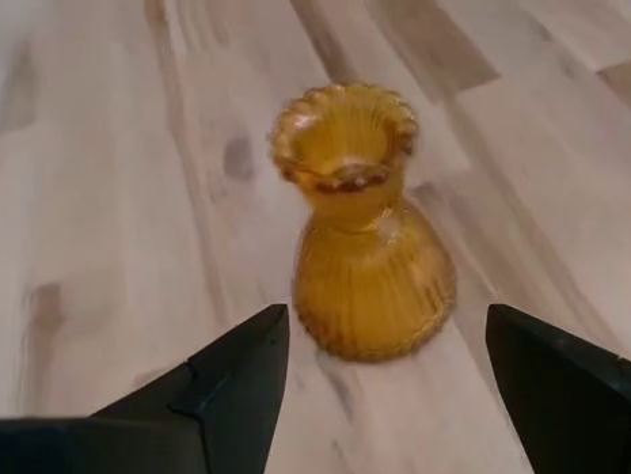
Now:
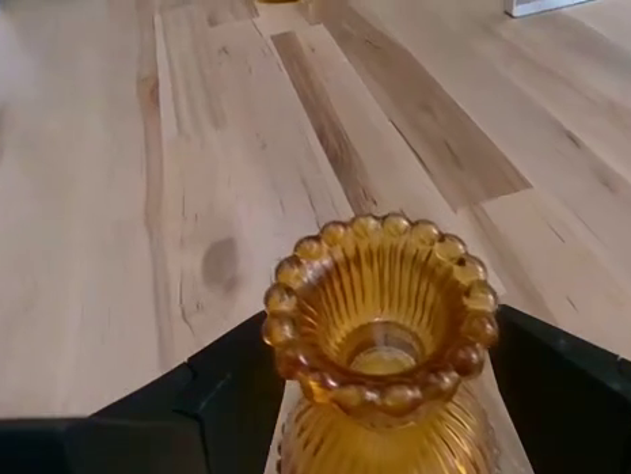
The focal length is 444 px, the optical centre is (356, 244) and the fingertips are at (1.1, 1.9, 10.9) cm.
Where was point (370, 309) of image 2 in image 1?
[343, 151]
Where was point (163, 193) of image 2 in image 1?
[182, 104]
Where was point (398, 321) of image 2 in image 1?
[362, 161]
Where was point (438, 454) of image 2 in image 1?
[402, 254]
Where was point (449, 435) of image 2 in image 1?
[408, 243]
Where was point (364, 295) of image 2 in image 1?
[338, 141]
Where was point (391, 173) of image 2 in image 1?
[377, 70]
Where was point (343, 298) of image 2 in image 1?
[324, 144]
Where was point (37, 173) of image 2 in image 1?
[71, 94]
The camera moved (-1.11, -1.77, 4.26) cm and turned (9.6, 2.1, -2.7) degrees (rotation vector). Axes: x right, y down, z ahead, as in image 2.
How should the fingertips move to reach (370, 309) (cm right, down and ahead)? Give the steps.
In image 1: (343, 151)
Lens distortion: small
Without the rotation = (343, 151) rotated by (-9.6, -2.1, 2.7) degrees = (330, 226)
Shift in y = 226 - 309 = -83 px
Pixels from centre = 226 - 244 = -18 px
Depth = (focal length × move down - pixels from centre × move ahead) / shift = (444 × (-1.77) - (-18) × 4.26) / (-83) = (-785.88 - (-76.68)) / (-83) = -709.2 / (-83) = 8.5 cm
Right of the camera = (x - centre x) × depth / focal length = (370 - 356) × 8.5 / 444 = 0.3 cm
Down from the camera = (y - centre y) × depth / focal length = (309 - 244) × 8.5 / 444 = 1.2 cm
From the fingertips = (right, down, depth) - fingertips = (0.3, 1.2, 8.5) - (1.1, 1.9, 10.9) = (-0.8, -0.7, -2.4) cm
Between the fingers? maybe
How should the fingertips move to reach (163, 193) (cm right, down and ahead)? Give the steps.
In image 1: (182, 104)
Lens distortion: small, but the shift is too small to rely on once the turn is undone
Depth ≈ 23.5 cm
Right of the camera = (x - centre x) × depth / focal length = (163 - 356) × 23.5 / 444 = -10.2 cm
Down from the camera = (y - centre y) × depth / focal length = (193 - 244) × 23.5 / 444 = -2.7 cm
From the fingertips = (right, down, depth) - fingertips = (-10.2, -2.7, 23.5) - (1.1, 1.9, 10.9) = (-11.3, -4.6, 12.6) cm
Between the fingers? no
